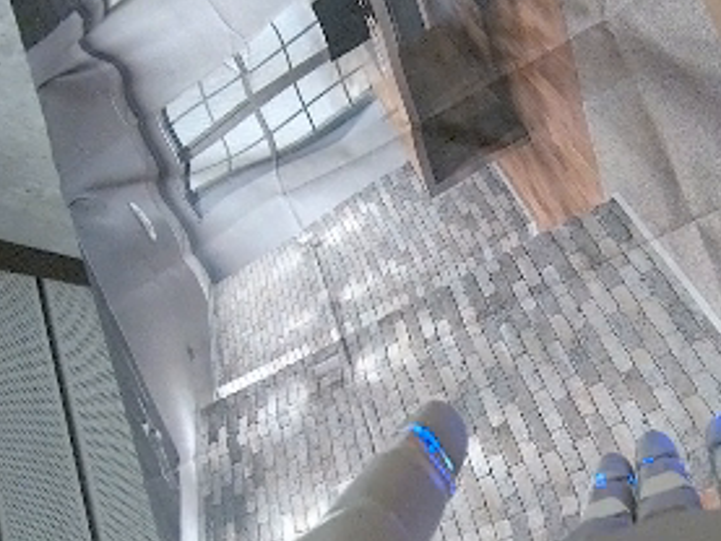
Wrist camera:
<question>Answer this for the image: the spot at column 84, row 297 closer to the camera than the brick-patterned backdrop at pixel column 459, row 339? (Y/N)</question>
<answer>N.</answer>
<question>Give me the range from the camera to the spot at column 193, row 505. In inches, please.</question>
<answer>31.0 in.</answer>
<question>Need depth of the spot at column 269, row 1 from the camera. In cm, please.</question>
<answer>81.7 cm.</answer>
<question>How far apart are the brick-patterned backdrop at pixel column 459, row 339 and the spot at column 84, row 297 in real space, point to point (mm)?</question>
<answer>1532 mm.</answer>
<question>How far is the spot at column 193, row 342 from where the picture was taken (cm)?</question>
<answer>82.6 cm.</answer>
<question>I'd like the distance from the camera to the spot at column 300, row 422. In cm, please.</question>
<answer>71.6 cm.</answer>
